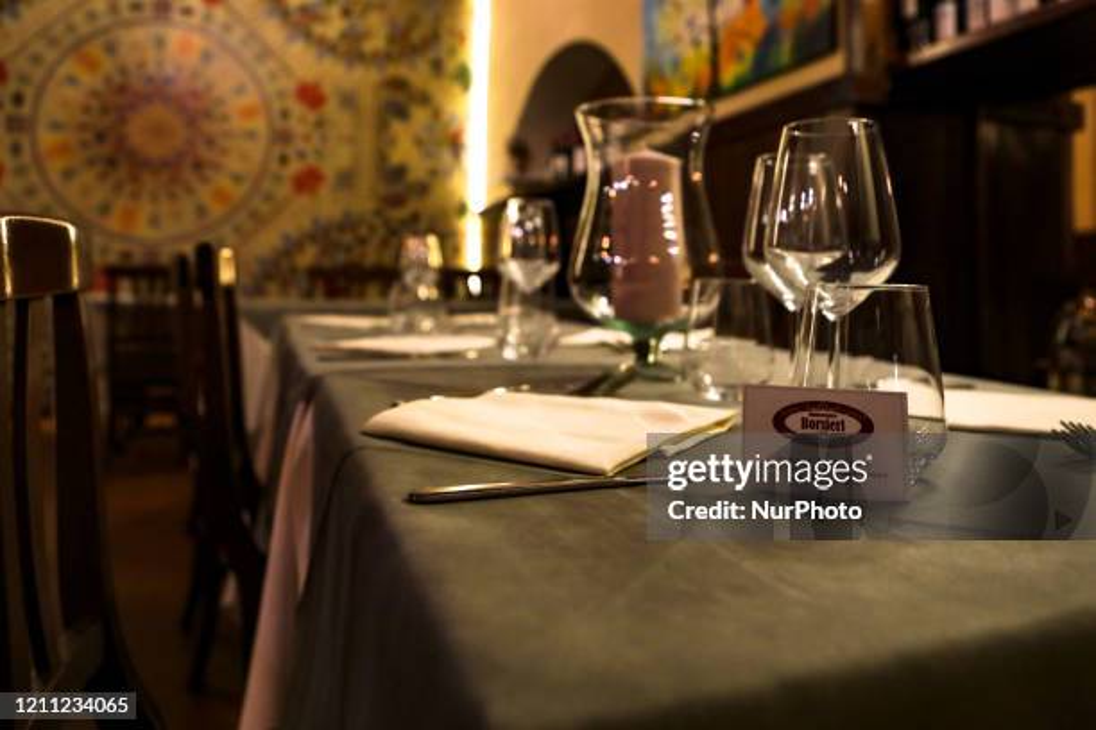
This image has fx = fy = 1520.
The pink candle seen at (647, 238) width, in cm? 5.9 cm
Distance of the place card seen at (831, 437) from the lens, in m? 0.806 m
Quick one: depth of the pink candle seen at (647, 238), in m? 1.246 m
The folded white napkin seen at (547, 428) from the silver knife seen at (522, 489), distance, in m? 0.127 m
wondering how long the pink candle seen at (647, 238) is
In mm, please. 141 mm
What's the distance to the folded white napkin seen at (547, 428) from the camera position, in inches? 37.0 in
